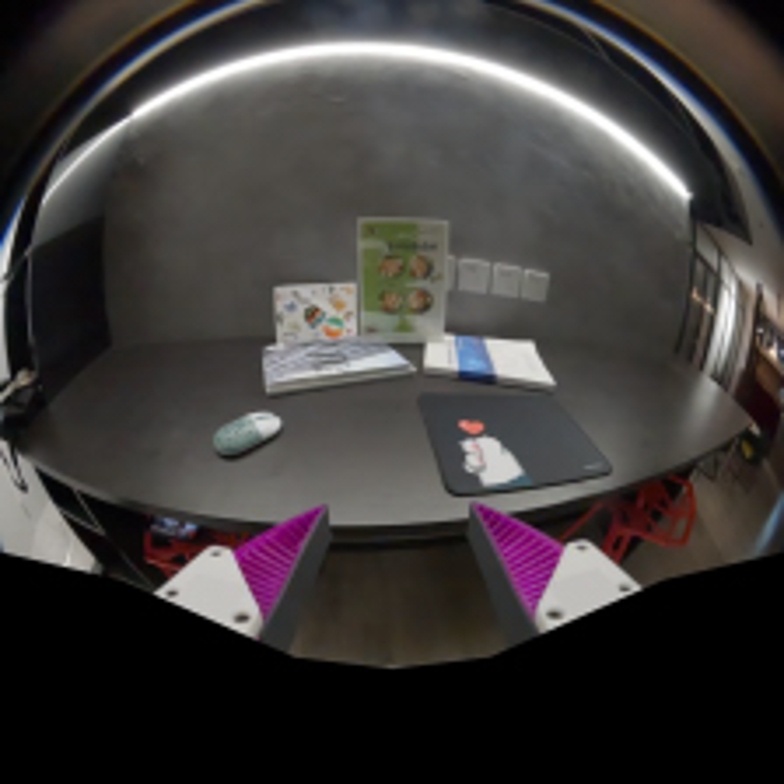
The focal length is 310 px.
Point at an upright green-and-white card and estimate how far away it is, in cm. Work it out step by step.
Position in the image: (404, 278)
Endpoints: (358, 280), (446, 280)
Size in pixels = 446 - 358 = 88 px
Physical size ~ 21.1 cm
Depth = focal length * physical size / size in pixels = 310 * 21.1 / 88 = 74.3 cm
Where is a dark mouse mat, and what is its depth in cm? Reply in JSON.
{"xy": [526, 435], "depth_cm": 46.4}
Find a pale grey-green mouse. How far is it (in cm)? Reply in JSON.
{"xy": [246, 435], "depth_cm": 38.6}
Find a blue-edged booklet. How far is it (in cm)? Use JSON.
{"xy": [488, 358], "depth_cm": 68.3}
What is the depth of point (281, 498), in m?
0.32
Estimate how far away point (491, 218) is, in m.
0.71
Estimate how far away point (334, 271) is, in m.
0.74
